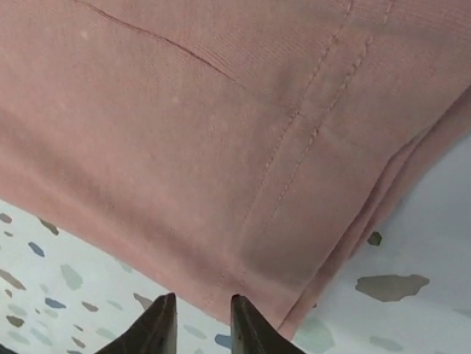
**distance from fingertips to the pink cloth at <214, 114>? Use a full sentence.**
Distance from the claw tips to the pink cloth at <214, 114> is estimated at 0.059m.

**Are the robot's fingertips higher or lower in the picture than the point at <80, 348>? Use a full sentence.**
In the picture, the robot's fingertips appear higher than the point at <80, 348>.

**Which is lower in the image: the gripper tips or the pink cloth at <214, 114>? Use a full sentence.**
In the image, the gripper tips appear lower than the pink cloth at <214, 114>.

